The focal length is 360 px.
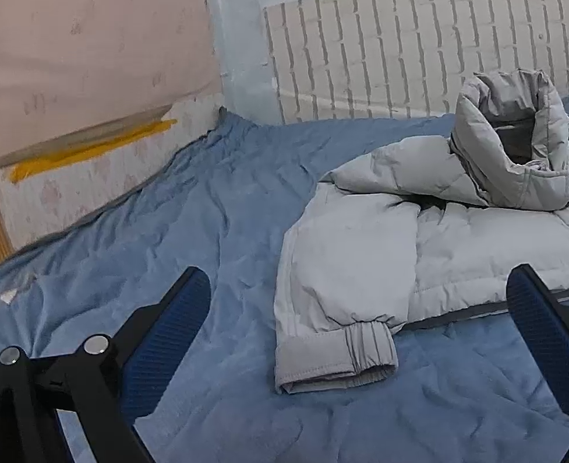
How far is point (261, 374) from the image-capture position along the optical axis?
1.150 ft

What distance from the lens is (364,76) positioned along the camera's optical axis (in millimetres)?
1455

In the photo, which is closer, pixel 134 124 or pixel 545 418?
pixel 545 418

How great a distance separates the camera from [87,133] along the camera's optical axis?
3.123ft

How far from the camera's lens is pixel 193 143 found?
141.2 centimetres

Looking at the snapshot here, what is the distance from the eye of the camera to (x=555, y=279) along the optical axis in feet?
1.052

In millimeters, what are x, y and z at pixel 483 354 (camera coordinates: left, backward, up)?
(-195, -321, -134)

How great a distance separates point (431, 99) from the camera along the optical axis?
1.390 metres

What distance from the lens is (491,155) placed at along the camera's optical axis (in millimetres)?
421

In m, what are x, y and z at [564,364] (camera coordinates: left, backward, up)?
(-0.065, -0.066, -0.036)

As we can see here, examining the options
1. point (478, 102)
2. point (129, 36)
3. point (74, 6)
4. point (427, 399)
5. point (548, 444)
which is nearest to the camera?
point (548, 444)

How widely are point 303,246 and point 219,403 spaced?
0.715 feet

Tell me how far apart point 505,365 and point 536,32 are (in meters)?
1.498

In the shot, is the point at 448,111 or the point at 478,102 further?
the point at 448,111

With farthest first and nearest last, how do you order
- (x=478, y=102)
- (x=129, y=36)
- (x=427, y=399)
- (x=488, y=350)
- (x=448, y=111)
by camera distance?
1. (x=448, y=111)
2. (x=129, y=36)
3. (x=478, y=102)
4. (x=488, y=350)
5. (x=427, y=399)

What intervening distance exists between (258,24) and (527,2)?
4.056ft

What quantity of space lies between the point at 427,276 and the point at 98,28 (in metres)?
1.149

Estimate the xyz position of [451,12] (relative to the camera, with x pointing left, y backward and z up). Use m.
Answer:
(-0.669, -1.203, 0.907)

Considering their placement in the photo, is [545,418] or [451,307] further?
[451,307]

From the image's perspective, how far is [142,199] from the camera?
995 mm

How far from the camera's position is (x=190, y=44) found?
4.474 ft

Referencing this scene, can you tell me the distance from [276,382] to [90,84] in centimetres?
101.6

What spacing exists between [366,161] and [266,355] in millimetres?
380
